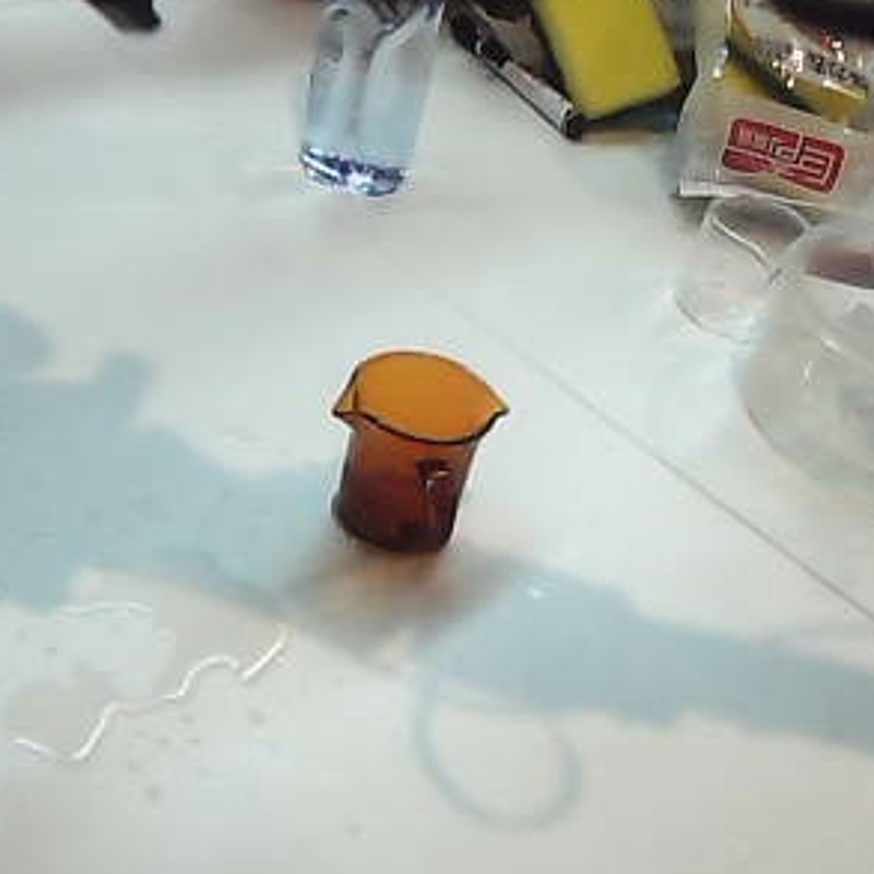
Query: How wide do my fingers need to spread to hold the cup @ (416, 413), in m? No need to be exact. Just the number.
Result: 0.05
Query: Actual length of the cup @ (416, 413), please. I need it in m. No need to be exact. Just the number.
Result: 0.08
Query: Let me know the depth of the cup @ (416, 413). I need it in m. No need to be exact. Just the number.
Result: 0.53
